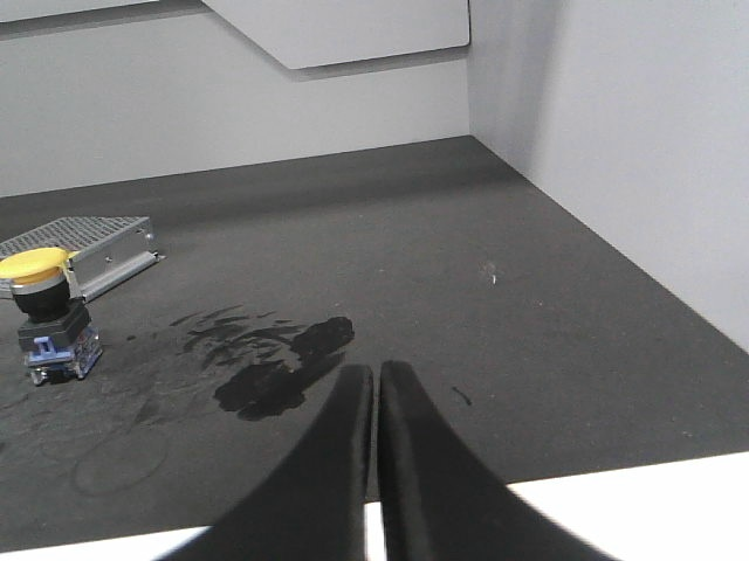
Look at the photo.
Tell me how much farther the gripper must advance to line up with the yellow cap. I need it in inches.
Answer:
I'd say 8 in.
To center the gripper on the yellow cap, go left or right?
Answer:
The yellow cap? left.
